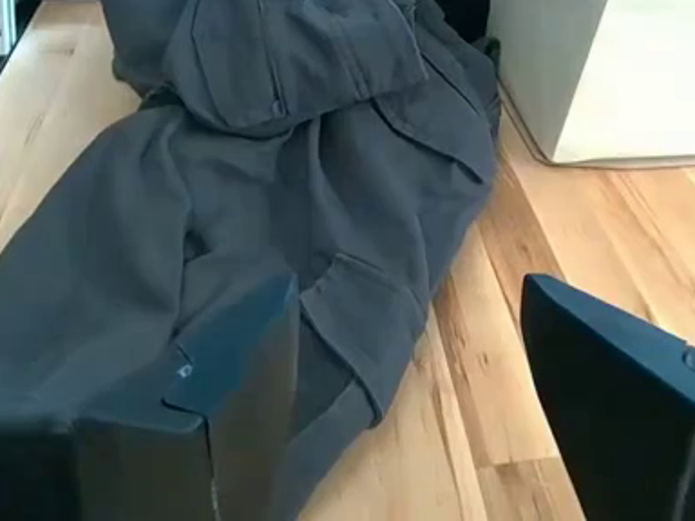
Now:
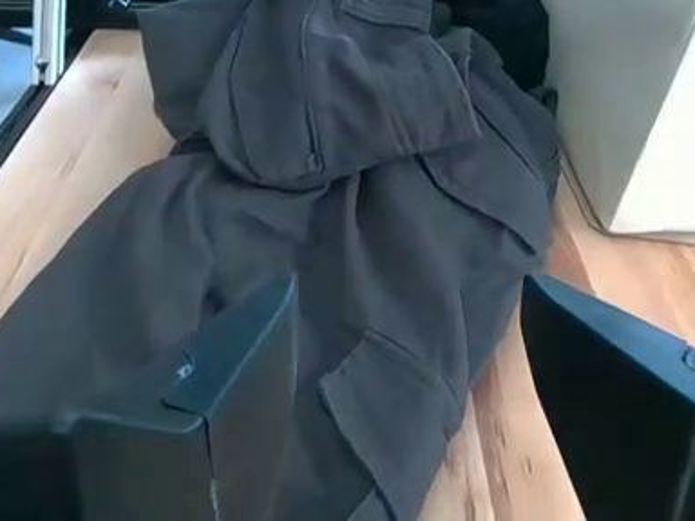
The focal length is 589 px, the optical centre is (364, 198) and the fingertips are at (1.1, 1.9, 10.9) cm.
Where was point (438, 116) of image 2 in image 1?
[390, 62]
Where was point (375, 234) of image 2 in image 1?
[337, 171]
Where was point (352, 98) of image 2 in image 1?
[310, 48]
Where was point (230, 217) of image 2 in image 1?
[203, 164]
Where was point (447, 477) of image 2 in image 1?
[416, 373]
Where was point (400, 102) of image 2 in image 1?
[355, 50]
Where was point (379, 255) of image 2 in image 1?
[342, 190]
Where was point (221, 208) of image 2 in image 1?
[194, 156]
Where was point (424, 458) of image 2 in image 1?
[395, 352]
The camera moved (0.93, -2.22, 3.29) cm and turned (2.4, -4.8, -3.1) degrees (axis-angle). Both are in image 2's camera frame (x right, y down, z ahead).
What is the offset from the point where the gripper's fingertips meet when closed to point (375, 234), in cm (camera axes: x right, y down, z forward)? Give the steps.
In image 1: (337, 171)
Lens distortion: small
With the camera's turn undone = (337, 171) rotated by (-2.4, 4.8, 3.1) degrees = (387, 196)
Disparity in y = 196 - 234 = -38 px
Pixels from centre = 196 - 198 = -2 px
Depth = (focal length * move down - pixels from centre * move ahead) / disparity = (589 * (-2.22) - (-2) * 3.29) / (-38) = (-1307.58 - (-6.58)) / (-38) = -1301 / (-38) = 34.2 cm
Right of the camera = (x - centre x) * depth / focal length = (375 - 364) * 34.2 / 589 = 0.6 cm
Down from the camera = (y - centre y) * depth / focal length = (234 - 198) * 34.2 / 589 = 2.1 cm
Offset = (right, down, depth) - fingertips = (0.6, 2.1, 34.2) - (1.1, 1.9, 10.9) = (-0.5, 0.2, 23.3) cm
Is that point where the fingertips would close? no
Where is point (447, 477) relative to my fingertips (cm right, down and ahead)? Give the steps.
In image 1: (416, 373)
Lens distortion: small
With the camera's turn undone = (416, 373) rotated by (-2.4, 4.8, 3.1) degrees = (457, 406)
Disparity in y = 406 - 477 = -71 px
Pixels from centre = 406 - 198 = 208 px
Depth = (focal length * move down - pixels from centre * move ahead) / disparity = (589 * (-2.22) - 208 * 3.29) / (-71) = (-1307.58 - 684.32) / (-71) = -1991.9 / (-71) = 28.1 cm
Right of the camera = (x - centre x) * depth / focal length = (447 - 364) * 28.1 / 589 = 4.0 cm
Down from the camera = (y - centre y) * depth / focal length = (477 - 198) * 28.1 / 589 = 13.3 cm
Offset = (right, down, depth) - fingertips = (4.0, 13.3, 28.1) - (1.1, 1.9, 10.9) = (2.9, 11.4, 17.2) cm
Is that point where the fingertips would close? no
